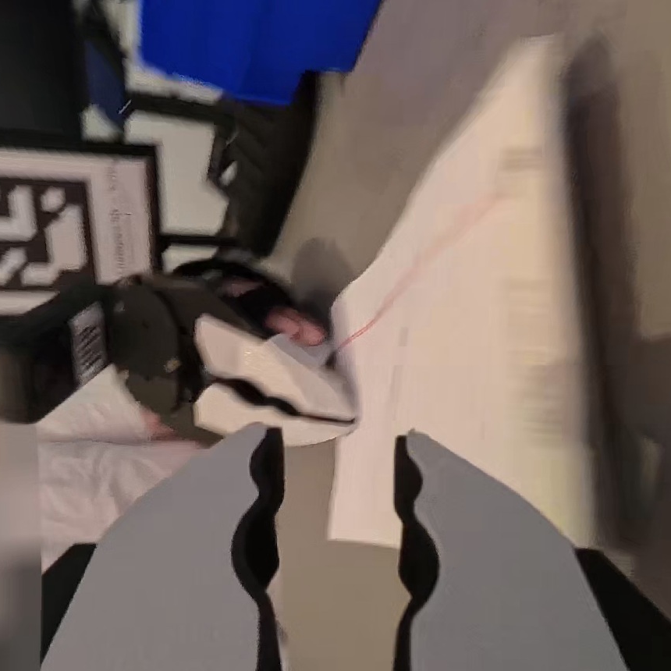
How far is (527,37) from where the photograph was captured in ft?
0.69

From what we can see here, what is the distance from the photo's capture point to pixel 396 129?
0.975 ft

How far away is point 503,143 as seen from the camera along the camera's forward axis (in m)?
0.18

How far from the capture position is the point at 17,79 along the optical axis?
1976 millimetres

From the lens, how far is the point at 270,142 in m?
0.45

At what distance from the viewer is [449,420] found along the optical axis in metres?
0.21

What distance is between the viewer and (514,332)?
17.6cm
